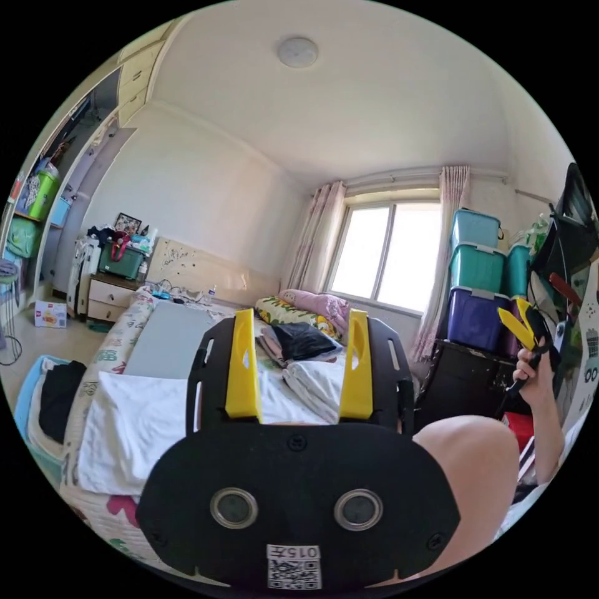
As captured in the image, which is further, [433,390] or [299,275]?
[299,275]

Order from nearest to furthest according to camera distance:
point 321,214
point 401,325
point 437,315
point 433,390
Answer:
point 433,390 < point 437,315 < point 401,325 < point 321,214

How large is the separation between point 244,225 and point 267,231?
441 mm

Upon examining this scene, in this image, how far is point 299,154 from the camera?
87.09 inches

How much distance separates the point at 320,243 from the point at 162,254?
7.427 ft

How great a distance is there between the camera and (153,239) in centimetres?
162.6

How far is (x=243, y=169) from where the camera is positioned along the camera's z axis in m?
2.246

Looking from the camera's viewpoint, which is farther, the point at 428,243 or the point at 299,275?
the point at 299,275

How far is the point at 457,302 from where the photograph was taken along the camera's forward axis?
911mm

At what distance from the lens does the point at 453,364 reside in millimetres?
772

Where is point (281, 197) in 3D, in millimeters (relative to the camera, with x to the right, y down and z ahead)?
(-378, -1991, 2871)

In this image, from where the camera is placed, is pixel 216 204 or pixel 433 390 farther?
pixel 216 204

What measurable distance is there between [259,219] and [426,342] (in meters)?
2.914

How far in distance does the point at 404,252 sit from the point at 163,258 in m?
3.134

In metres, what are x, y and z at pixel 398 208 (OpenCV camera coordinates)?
(1.454, -1.443, 2.149)

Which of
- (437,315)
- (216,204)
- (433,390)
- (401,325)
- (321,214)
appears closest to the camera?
(433,390)

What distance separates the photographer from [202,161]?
179.1cm

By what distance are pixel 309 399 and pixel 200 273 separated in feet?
7.543

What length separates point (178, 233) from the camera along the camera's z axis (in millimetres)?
1903

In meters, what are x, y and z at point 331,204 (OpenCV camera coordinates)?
(0.489, -1.665, 2.591)

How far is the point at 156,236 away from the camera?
5.574 ft

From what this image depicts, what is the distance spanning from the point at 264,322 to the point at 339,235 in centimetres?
190.2

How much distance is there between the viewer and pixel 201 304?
1.886 meters
